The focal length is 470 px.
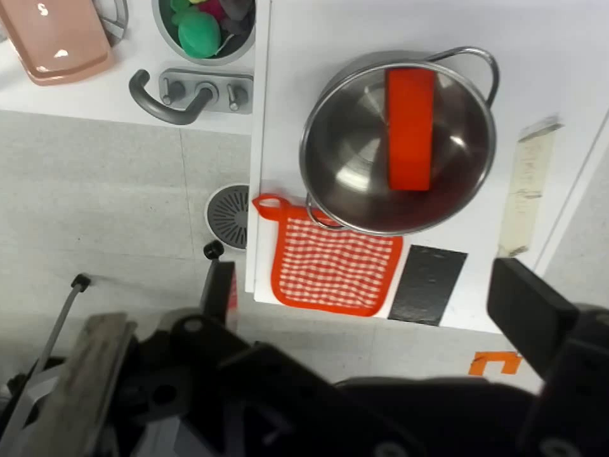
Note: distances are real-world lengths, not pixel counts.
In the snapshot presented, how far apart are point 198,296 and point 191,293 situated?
0.084 ft

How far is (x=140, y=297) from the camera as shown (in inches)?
64.14

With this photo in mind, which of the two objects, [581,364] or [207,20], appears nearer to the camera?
[581,364]

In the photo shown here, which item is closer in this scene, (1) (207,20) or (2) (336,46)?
(2) (336,46)

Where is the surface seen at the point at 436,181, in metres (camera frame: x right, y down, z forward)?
(0.094, -0.034, 0.339)

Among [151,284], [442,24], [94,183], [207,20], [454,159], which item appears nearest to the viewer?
[442,24]

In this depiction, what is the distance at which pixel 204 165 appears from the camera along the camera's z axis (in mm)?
1320

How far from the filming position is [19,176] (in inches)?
55.34

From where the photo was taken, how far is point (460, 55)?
31.7 centimetres

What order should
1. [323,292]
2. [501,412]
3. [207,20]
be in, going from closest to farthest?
[501,412] < [323,292] < [207,20]

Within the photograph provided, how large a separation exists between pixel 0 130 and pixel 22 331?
33.92 inches

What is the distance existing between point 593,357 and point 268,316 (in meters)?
1.51

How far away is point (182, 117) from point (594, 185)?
3.667ft

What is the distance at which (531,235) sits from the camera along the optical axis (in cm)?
38.1

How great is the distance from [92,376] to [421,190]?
0.945ft

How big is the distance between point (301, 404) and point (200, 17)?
0.70 metres

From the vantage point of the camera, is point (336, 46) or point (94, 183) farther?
point (94, 183)

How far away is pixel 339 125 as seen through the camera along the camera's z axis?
314 millimetres

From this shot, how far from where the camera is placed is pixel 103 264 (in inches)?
61.53

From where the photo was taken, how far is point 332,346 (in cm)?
162.6

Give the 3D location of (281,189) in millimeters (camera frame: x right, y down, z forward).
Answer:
(-19, -32, 381)

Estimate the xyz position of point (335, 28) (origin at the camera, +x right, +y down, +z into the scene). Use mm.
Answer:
(21, -135, 315)

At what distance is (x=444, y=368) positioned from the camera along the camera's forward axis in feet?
5.40
